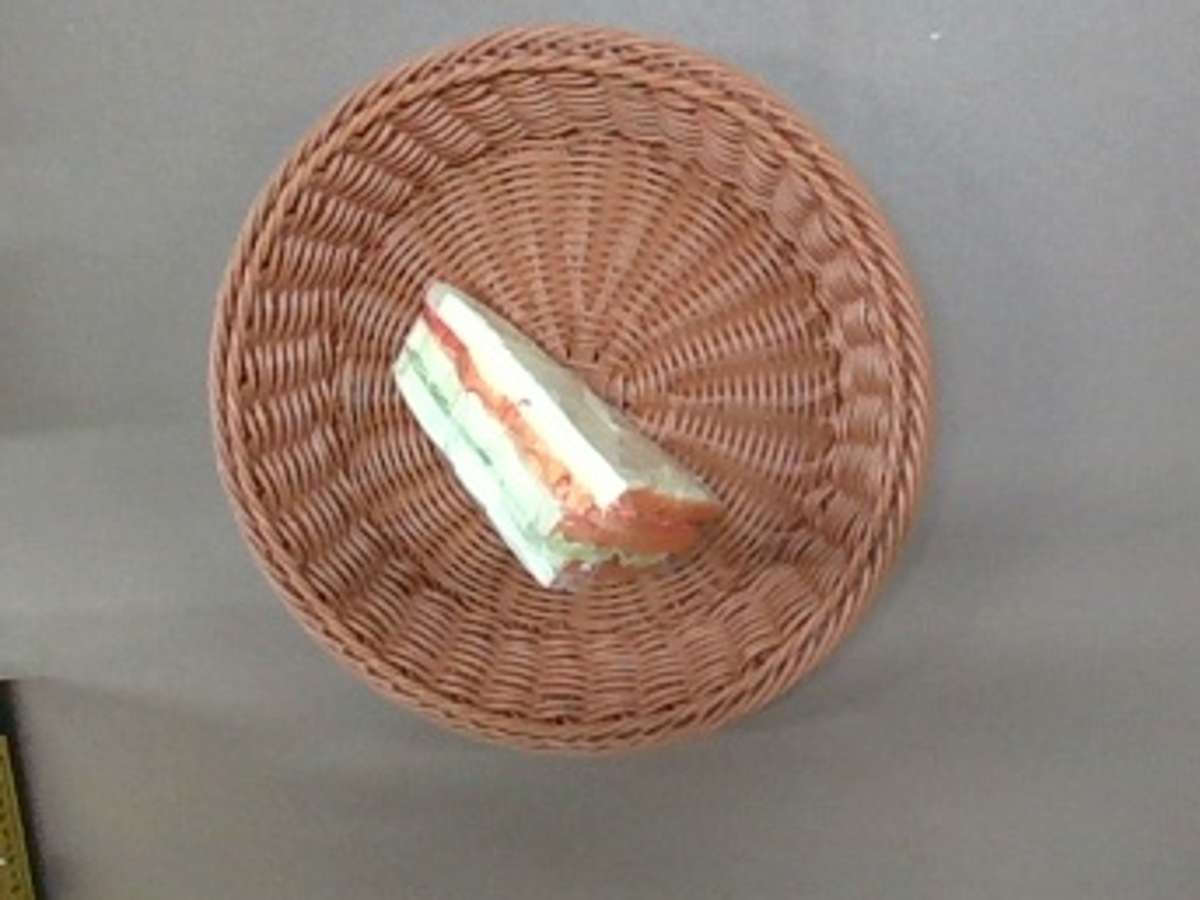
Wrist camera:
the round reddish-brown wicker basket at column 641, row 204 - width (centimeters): 28.8
